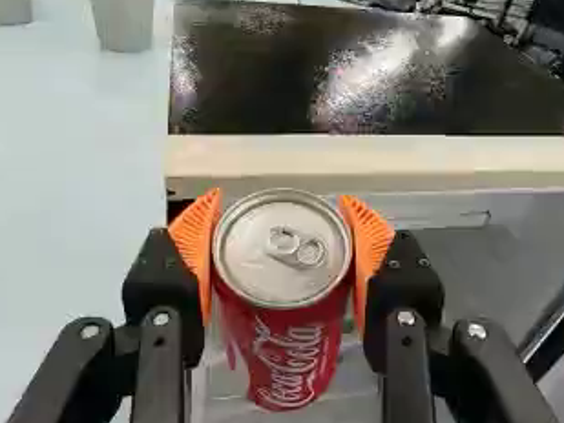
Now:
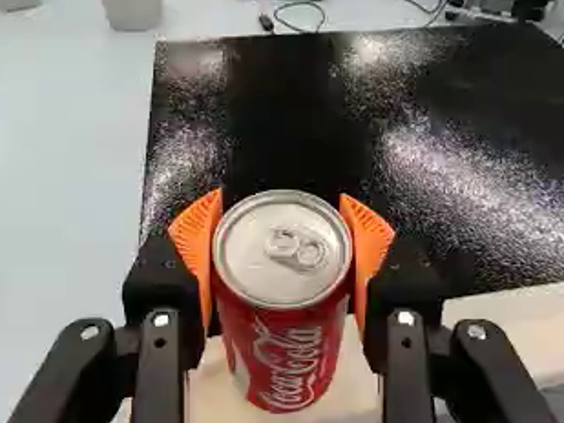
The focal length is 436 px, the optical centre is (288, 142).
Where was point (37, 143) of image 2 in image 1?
[21, 139]
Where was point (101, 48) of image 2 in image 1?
[92, 65]
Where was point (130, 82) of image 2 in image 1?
[116, 94]
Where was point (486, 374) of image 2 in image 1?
on the gripper
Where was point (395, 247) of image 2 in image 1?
on the gripper
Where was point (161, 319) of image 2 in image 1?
on the gripper
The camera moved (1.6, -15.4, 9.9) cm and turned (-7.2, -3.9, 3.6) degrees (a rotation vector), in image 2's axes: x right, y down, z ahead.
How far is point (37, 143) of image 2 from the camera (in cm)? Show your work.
Same point in image 1: (21, 139)
Lens distortion: small
Without the rotation = (21, 139) rotated by (7.2, 3.9, -3.6) degrees = (57, 100)
Shift in y = 100 - 143 = -43 px
Pixels from centre = 100 - 142 = -42 px
Depth = (focal length * move down - pixels from centre * move ahead) / shift = (436 * (-15.4) - (-42) * 9.9) / (-43) = (-6714.4 - (-415.8)) / (-43) = -6298.6 / (-43) = 146.5 cm
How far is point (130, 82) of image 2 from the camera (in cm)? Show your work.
Same point in image 1: (116, 94)
Lens distortion: small
Without the rotation = (116, 94) rotated by (7.2, 3.9, -3.6) degrees = (142, 49)
Shift in y = 49 - 82 = -33 px
Pixels from centre = 49 - 142 = -93 px
Depth = (focal length * move down - pixels from centre * move ahead) / shift = (436 * (-15.4) - (-93) * 9.9) / (-33) = (-6714.4 - (-920.7)) / (-33) = -5793.7 / (-33) = 175.6 cm
